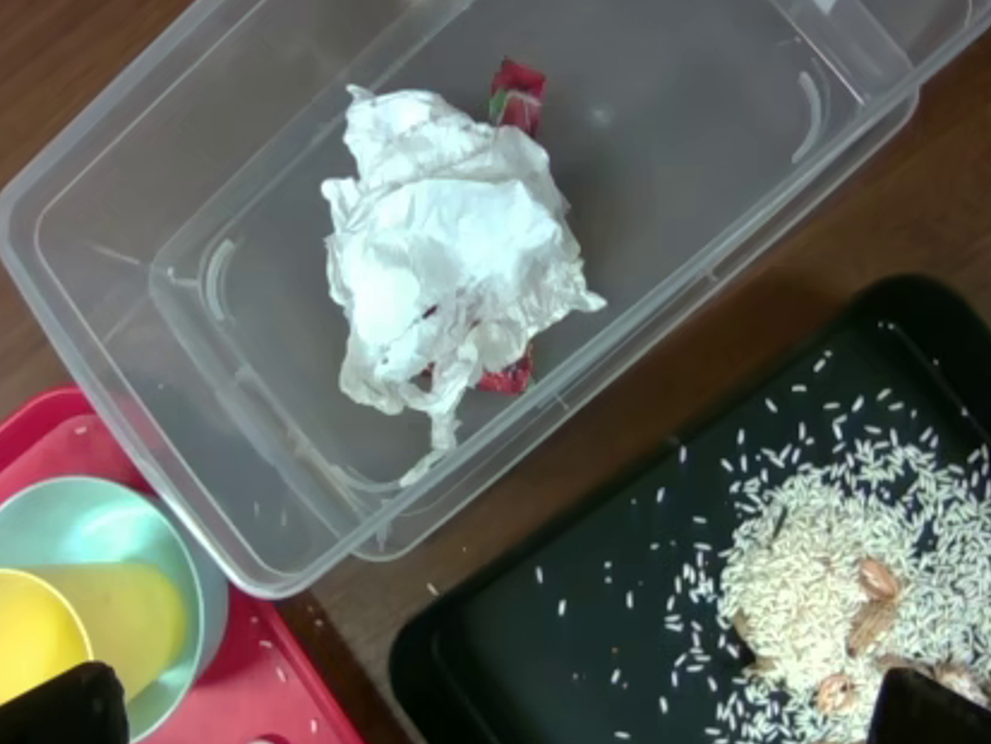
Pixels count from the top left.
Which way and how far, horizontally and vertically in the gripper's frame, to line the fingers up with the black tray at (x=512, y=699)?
right by 6 mm; down by 190 mm
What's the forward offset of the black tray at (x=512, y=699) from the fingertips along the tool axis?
194 mm
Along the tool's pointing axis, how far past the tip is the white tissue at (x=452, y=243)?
240 mm
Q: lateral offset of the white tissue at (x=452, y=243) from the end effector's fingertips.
left by 19 mm
